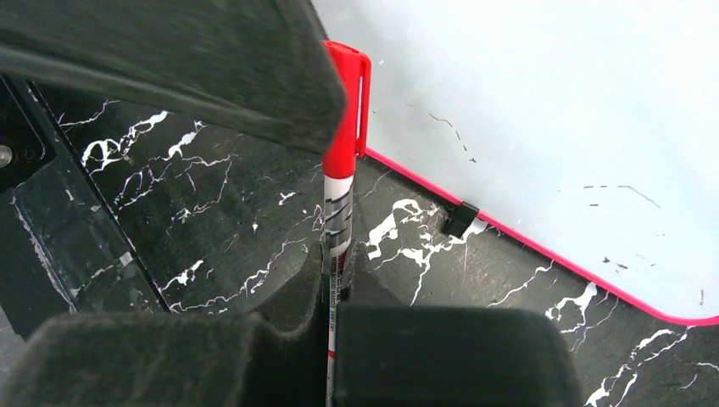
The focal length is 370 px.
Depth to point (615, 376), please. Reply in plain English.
26.8cm from the camera.
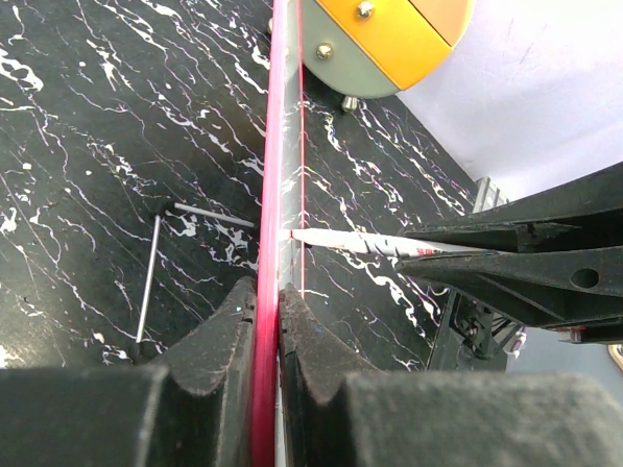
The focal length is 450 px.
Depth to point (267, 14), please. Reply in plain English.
67.3cm from the camera.
